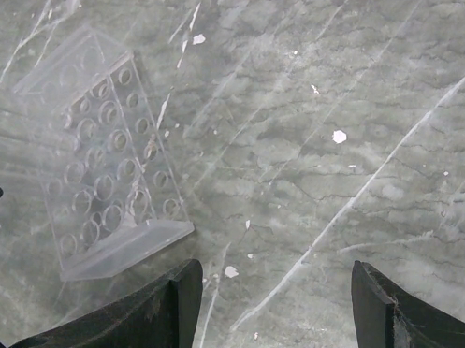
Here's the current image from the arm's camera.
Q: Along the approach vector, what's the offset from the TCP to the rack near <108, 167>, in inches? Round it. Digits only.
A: 5
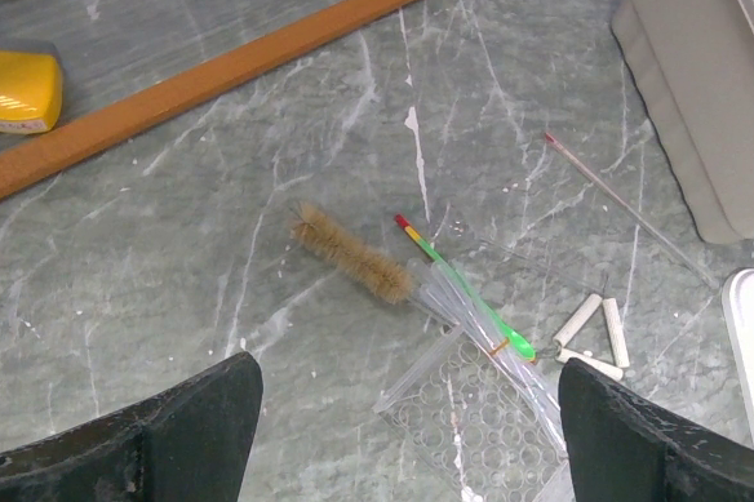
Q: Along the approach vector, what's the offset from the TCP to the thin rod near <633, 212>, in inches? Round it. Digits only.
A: 11
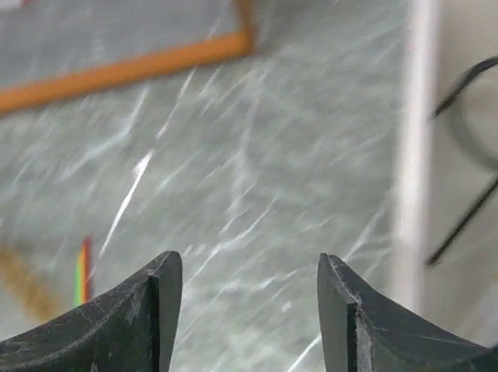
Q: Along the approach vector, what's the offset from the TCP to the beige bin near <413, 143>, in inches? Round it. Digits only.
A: 4
